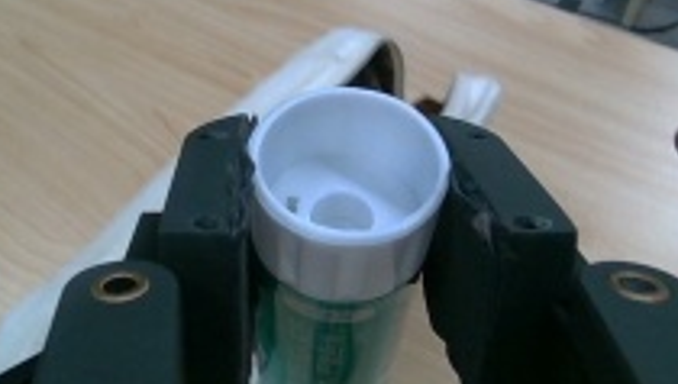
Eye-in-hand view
the spot at pixel (150, 27) or the glue stick at pixel (347, 185) farther away: The spot at pixel (150, 27)
farther from viewpoint the spot at pixel (469, 262) vs the spot at pixel (27, 175): The spot at pixel (27, 175)
estimated 3D distance, the glue stick at pixel (347, 185) to the spot at pixel (421, 185): 12 millimetres
the spot at pixel (359, 1) depth from viewpoint: 482 millimetres
the spot at pixel (421, 185) camera depth: 95 millimetres
depth diff the spot at pixel (653, 95) - the spot at pixel (418, 188): 338 millimetres
